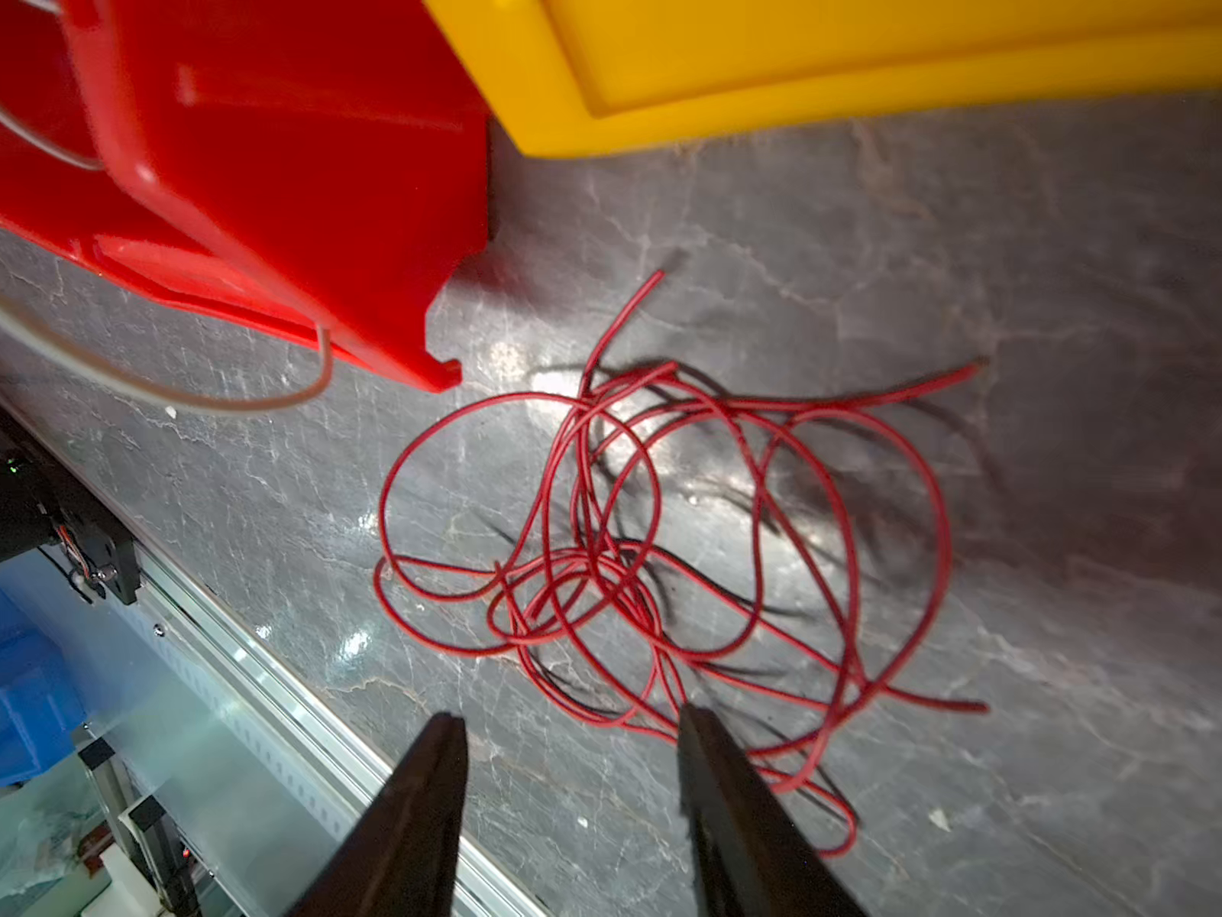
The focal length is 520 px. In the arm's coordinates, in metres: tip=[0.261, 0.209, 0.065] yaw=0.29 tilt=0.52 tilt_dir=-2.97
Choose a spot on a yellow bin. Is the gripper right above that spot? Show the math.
Yellow bin: at (597, 78)
Spot straight below the gripper: (670, 573)
Error right in the image ≈ -0.005 m
Error up in the image ≈ 0.100 m
Image right, in the arm's axes = (cos(yaw), sin(yaw)) = (cos(0.29), sin(0.29)) = (0.958, 0.286)
Image up, in the arm's axes = (-sin(yaw), cos(yaw)) = (-0.286, 0.958)
Move = error right × image right + error up × image up = -0.005 × (0.958, 0.286) + 0.100 × (-0.286, 0.958) = (-0.033, 0.094) m
New position = tip + move = (0.261, 0.209) + (-0.033, 0.094) = (0.228, 0.303) m
Length of the move = √((-0.033)² + 0.094²) = 0.100 m
Lined up (within 0.02 m)? 0.100 ≥ 0.02, so no
